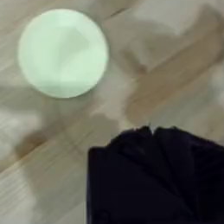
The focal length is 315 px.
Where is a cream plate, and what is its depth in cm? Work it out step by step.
Position in the image: (63, 53)
Opposite edges: (16, 53), (109, 53)
Size in pixels = 109 - 16 = 93 px
Physical size ≈ 11.9 cm
Distance from the camera = focal length * physical size / size in pixels = 315 * 11.9 / 93 = 40.3 cm
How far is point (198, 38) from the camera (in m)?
0.447
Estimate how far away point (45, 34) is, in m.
0.405
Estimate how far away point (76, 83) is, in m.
0.407
